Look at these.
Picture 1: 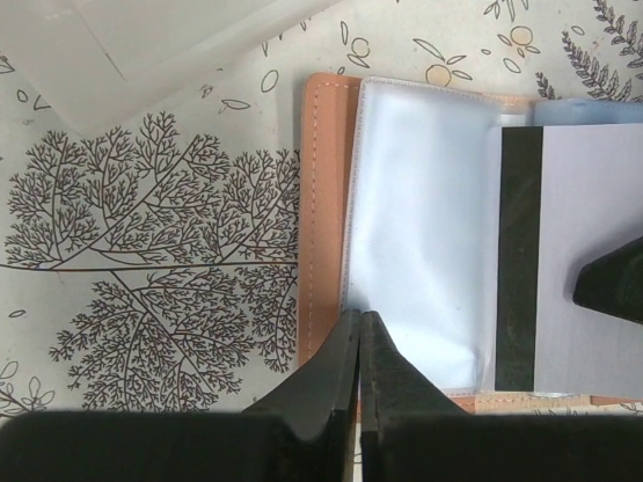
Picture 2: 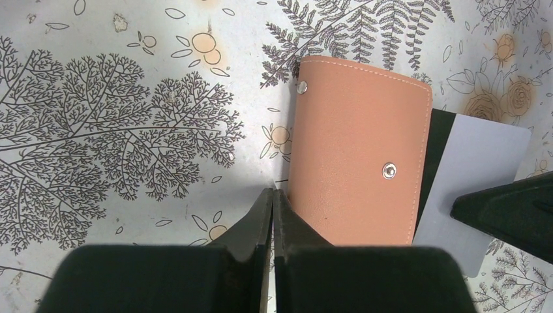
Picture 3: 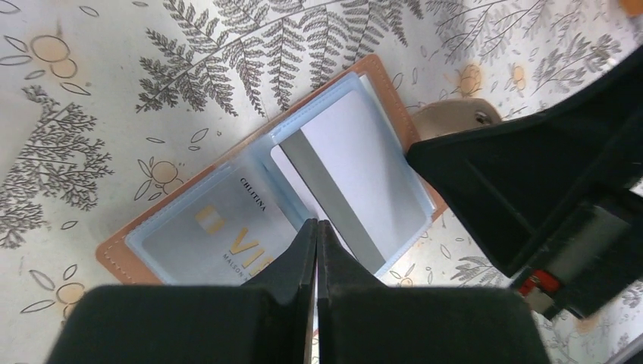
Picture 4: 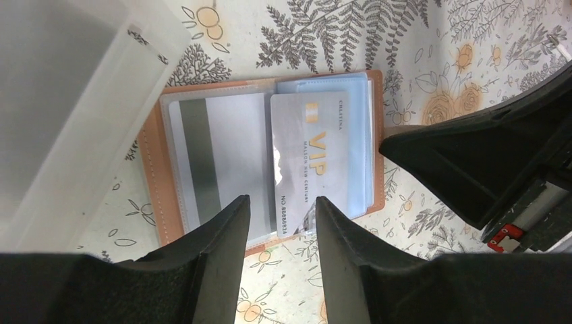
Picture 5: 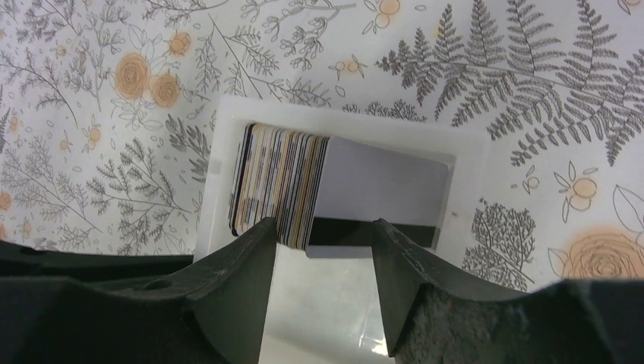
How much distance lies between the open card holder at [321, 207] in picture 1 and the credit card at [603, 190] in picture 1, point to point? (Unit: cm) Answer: 8.6
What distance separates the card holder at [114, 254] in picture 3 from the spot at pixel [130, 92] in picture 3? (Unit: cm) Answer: 6.7
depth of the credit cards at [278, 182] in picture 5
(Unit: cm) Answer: 15.2
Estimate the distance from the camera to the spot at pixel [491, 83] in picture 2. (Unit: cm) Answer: 19.9
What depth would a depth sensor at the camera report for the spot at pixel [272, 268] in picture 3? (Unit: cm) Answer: 9.0
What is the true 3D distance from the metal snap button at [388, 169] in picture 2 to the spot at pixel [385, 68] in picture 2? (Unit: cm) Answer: 6.5
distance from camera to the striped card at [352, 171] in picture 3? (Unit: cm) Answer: 16.6
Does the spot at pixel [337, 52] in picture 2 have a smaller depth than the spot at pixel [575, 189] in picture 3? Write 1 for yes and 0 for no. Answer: 0
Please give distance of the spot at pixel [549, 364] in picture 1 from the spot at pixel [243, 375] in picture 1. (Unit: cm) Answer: 9.5
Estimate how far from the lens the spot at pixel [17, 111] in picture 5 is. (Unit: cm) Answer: 33.0
